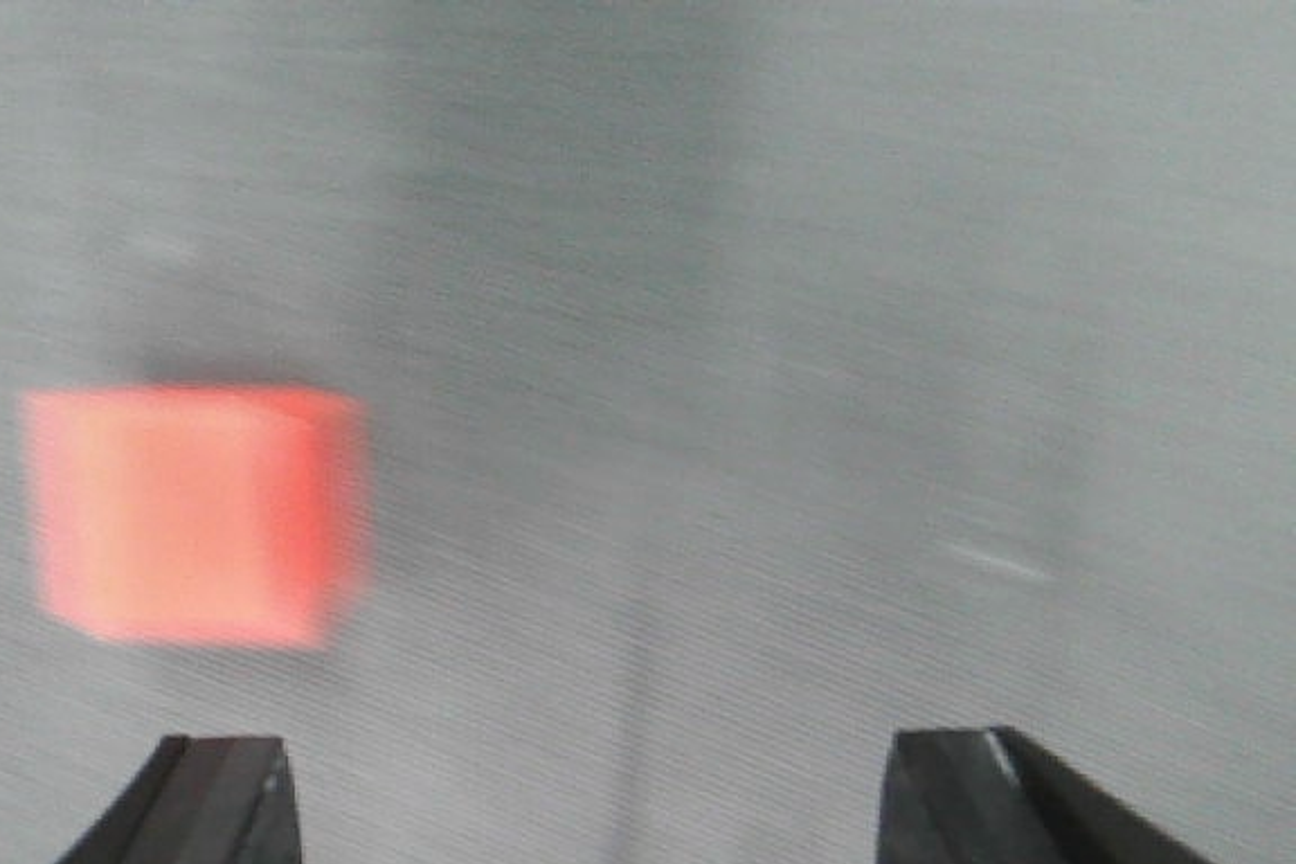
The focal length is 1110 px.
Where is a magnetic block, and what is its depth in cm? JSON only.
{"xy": [199, 511], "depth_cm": 16.1}
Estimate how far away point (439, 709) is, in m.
0.202
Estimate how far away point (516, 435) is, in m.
0.193
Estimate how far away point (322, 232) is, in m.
0.188
